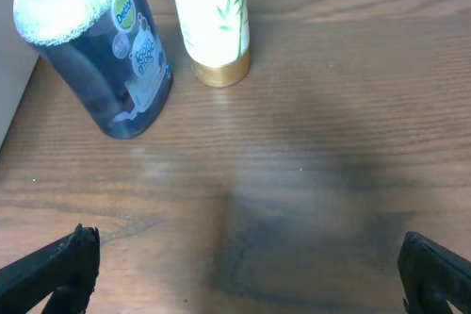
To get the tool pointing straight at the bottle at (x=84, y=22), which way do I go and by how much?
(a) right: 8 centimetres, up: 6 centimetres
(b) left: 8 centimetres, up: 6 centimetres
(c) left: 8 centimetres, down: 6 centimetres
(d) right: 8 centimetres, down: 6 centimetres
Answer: (b)
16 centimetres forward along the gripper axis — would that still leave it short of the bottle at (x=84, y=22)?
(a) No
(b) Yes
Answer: (a)
